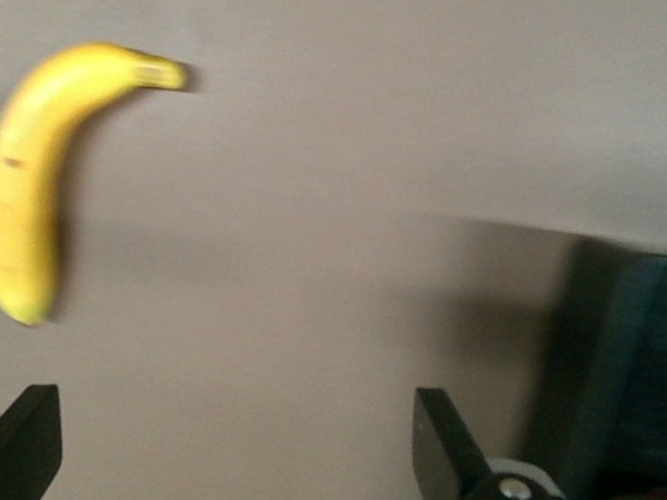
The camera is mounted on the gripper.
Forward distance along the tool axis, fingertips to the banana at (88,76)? ~19 centimeters
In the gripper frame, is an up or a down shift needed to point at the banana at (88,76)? up
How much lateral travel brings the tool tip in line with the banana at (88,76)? 10 centimeters left
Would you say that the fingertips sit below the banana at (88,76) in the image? yes
